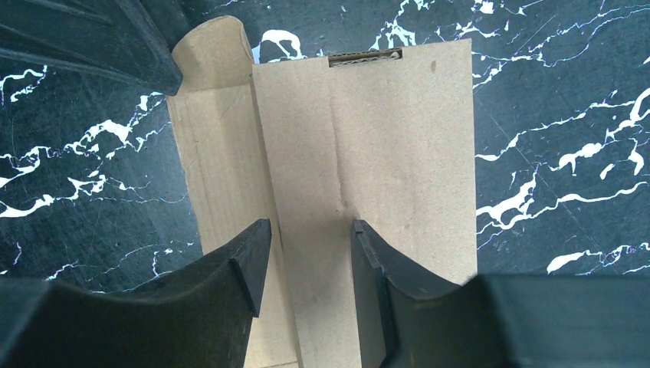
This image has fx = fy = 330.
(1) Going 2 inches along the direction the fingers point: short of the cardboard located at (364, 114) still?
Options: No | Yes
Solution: No
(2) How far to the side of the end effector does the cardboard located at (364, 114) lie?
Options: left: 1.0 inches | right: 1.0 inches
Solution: right: 1.0 inches
